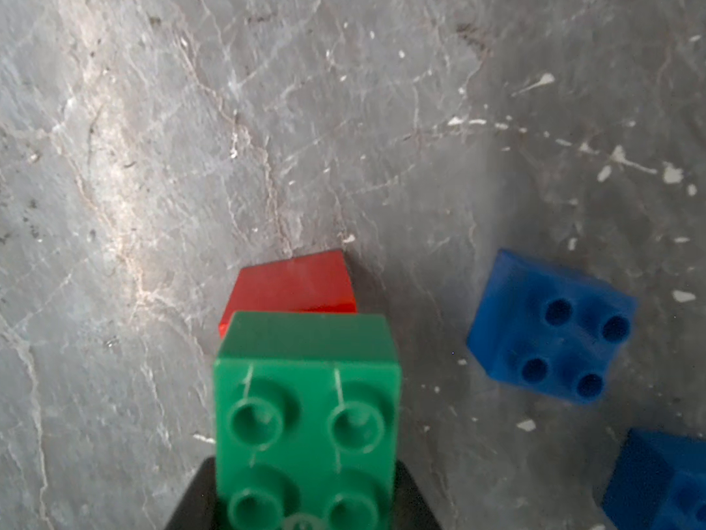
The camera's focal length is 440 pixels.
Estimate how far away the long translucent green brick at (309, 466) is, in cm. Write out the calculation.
Real size ≈ 2.8 cm
Endpoints: (217, 466), (394, 466)
Size in pixels = 394 − 217 = 177 px
Depth = focal length × real size ÷ size in pixels = 440 × 2.8 ÷ 177 = 7.0 cm
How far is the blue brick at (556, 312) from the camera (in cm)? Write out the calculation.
Real size ≈ 3.2 cm
Endpoints: (529, 388), (572, 271)
Size in pixels = √((572 − 529)² + (388 − 271)²) = 125 px
Depth = focal length × real size ÷ size in pixels = 440 × 3.2 ÷ 125 = 11.3 cm
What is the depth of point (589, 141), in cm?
12.7
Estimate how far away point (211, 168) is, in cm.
12.9
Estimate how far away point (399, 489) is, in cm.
7.0
